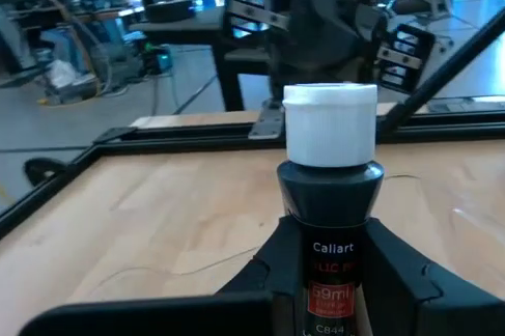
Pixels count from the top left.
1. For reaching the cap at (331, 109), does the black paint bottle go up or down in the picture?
Up.
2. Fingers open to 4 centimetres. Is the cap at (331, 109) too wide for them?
No.
